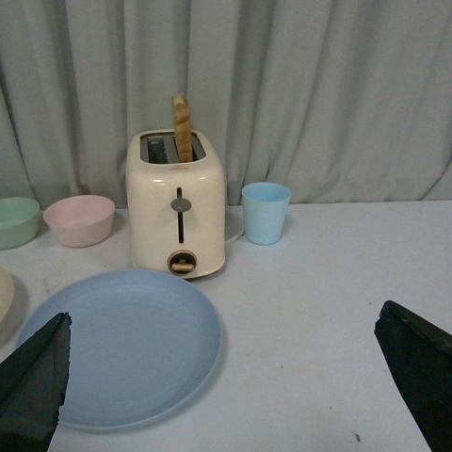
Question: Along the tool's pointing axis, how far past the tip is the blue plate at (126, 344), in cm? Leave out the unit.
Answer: 23.1

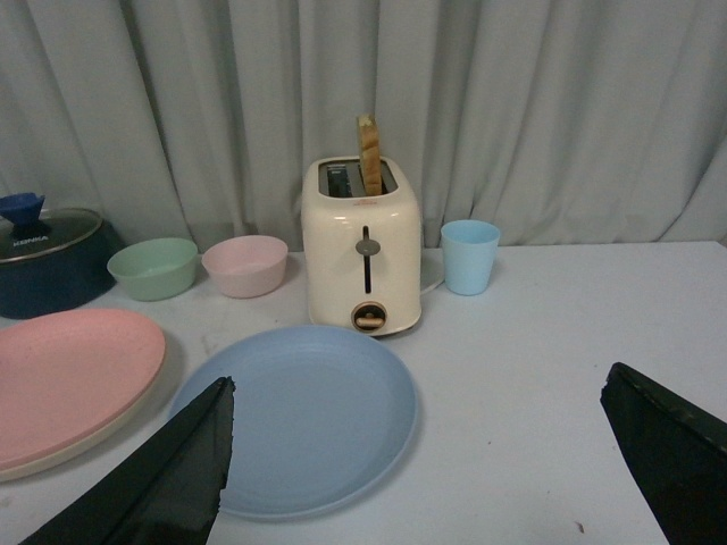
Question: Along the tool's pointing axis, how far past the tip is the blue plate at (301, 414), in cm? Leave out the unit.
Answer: 23.1

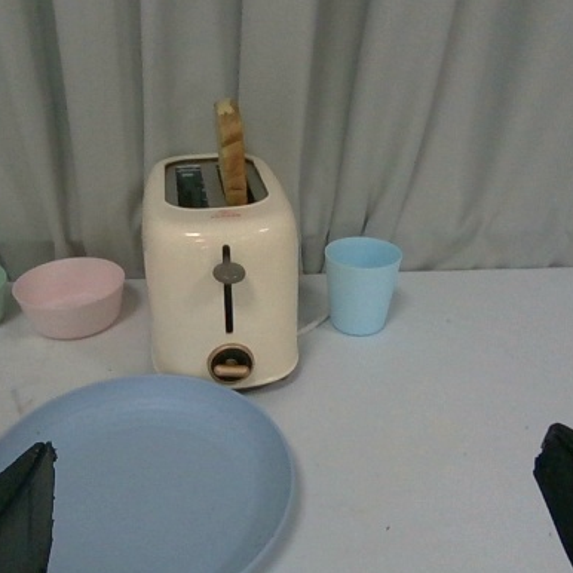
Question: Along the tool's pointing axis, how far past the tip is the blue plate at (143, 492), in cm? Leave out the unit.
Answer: 23.1

